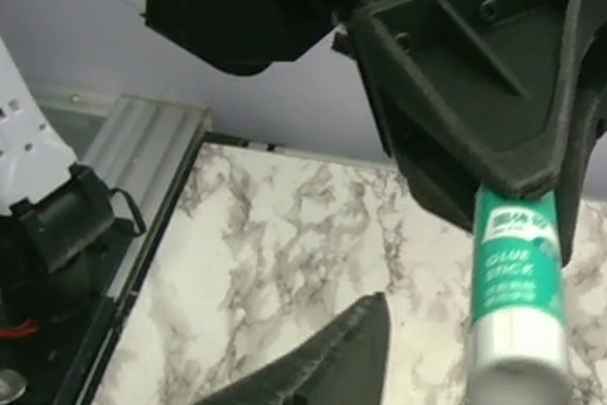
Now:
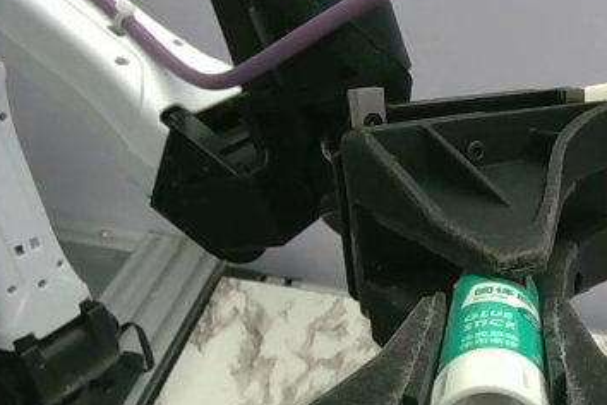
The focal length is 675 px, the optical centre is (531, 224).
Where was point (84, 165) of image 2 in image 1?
[45, 24]
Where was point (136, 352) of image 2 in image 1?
[125, 218]
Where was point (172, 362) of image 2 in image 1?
[162, 228]
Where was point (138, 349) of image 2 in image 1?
[127, 214]
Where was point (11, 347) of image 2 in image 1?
[8, 212]
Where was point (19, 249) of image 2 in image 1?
[0, 113]
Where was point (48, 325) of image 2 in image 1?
[41, 189]
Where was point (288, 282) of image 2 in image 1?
[271, 148]
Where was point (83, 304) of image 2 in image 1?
[72, 168]
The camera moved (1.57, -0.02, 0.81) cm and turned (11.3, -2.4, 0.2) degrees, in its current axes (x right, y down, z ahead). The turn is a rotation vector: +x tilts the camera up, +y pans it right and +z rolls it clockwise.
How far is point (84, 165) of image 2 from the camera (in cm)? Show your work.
In image 1: (45, 24)
Lens distortion: too large to triangulate
Depth ≈ 74.6 cm
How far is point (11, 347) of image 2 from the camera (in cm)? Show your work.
In image 1: (8, 212)
Lens distortion: too large to triangulate
Depth ≈ 45.2 cm
